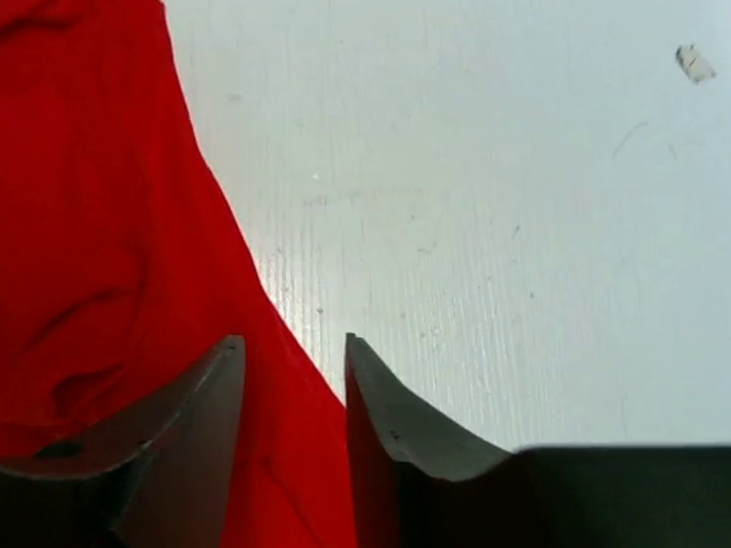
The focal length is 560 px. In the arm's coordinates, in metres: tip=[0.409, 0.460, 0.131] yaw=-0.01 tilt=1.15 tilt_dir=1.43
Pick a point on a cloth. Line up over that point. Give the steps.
Cloth: at (53, 251)
Spot straight below the gripper: (233, 380)
Gap right in the image: about -0.075 m
Gap up in the image: about 0.044 m
Image right, in the arm's axes = (cos(yaw), sin(yaw)) = (cos(-0.01), sin(-0.01)) = (1.000, -0.010)
Image up, in the arm's axes = (-sin(yaw), cos(yaw)) = (0.010, 1.000)
Move = gap right * image right + gap up * image up = -0.075 * (1.000, -0.010) + 0.044 * (0.010, 1.000) = (-0.075, 0.045) m
Target = tip + move = (0.409, 0.460) + (-0.075, 0.045) = (0.334, 0.505) m
Length of the move = sqrt((-0.075)^2 + 0.045^2) = 0.087 m
Lined up to begin with (within 0.02 m)? 0.087 >= 0.02, so no
